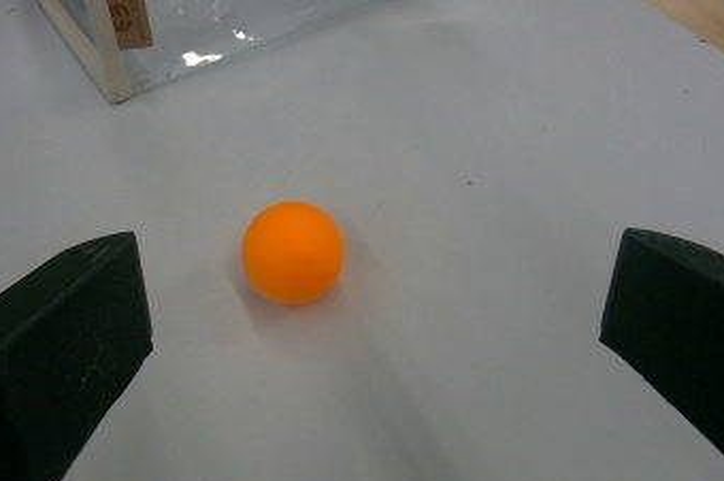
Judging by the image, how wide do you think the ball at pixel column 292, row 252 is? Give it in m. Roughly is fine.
0.04

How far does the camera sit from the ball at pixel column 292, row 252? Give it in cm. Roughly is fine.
17

